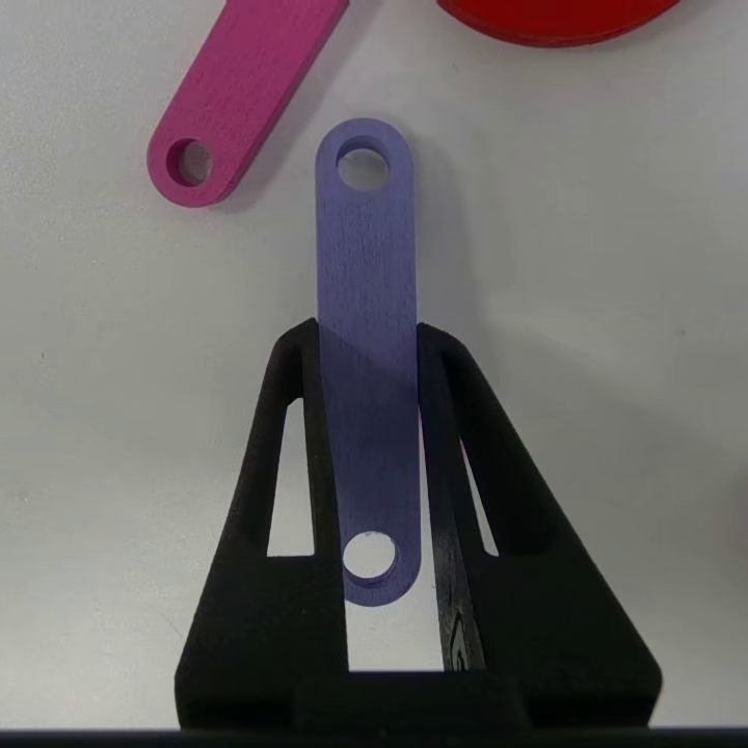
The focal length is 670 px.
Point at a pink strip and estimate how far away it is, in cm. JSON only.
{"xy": [269, 32], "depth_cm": 12.1}
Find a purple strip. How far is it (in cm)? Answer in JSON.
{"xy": [367, 219], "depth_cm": 11.5}
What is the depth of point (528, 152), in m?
0.128
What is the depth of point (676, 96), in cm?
12.3
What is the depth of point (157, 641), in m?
0.165
